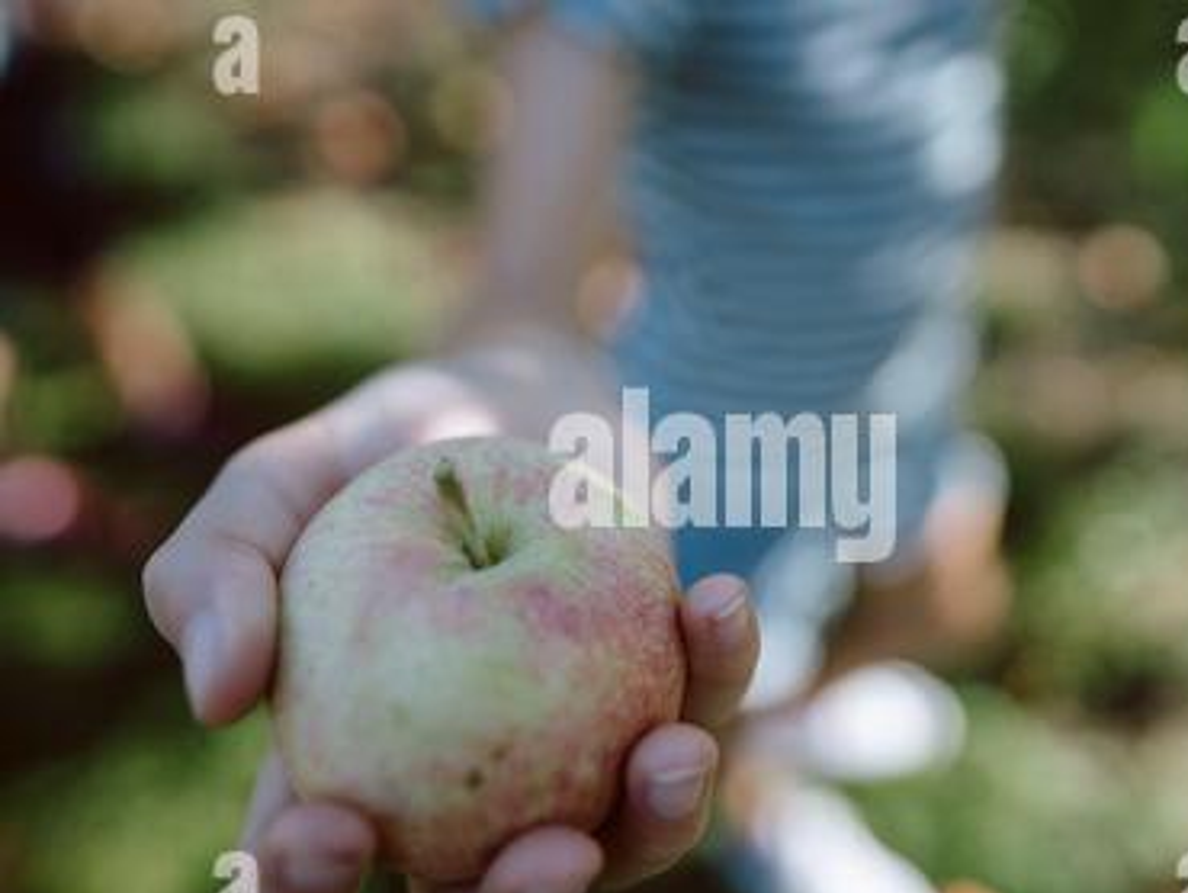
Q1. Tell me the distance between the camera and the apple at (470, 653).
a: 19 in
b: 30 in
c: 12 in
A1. a: 19 in

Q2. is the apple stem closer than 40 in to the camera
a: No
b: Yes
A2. b: Yes

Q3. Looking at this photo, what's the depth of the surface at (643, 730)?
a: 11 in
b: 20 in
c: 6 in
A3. b: 20 in

